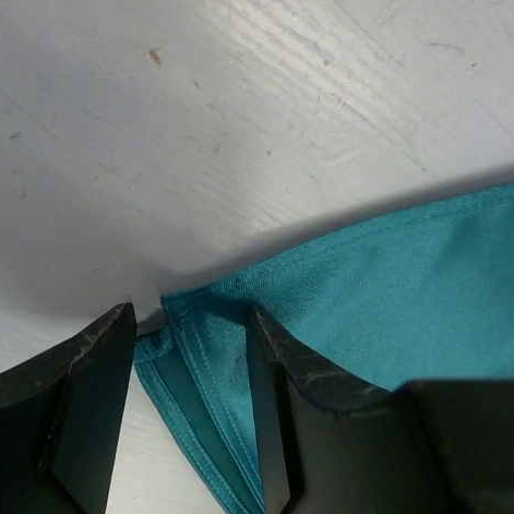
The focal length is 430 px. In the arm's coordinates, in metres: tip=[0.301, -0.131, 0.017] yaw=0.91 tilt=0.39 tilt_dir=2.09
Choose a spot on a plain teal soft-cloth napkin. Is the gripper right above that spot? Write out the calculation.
Plain teal soft-cloth napkin: at (443, 288)
Going straight down, the gripper lands at: (187, 311)
Offset right in the picture ≈ 0.096 m
Offset up in the picture ≈ 0.001 m
Picture right, in the arm's axes = (cos(yaw), sin(yaw)) = (cos(0.91), sin(0.91)) = (0.614, 0.790)
Picture up, in the arm's axes = (-sin(yaw), cos(yaw)) = (-0.790, 0.614)
Move = offset right · picture right + offset up · picture up = 0.096 · (0.614, 0.790) + 0.001 · (-0.790, 0.614) = (0.058, 0.076) m
New position = tip + move = (0.301, -0.131) + (0.058, 0.076) = (0.359, -0.055) m
Length of the move = √(0.058² + 0.076²) = 0.096 m
Lined up (within 0.02 m)? 0.096 ≥ 0.02, so no
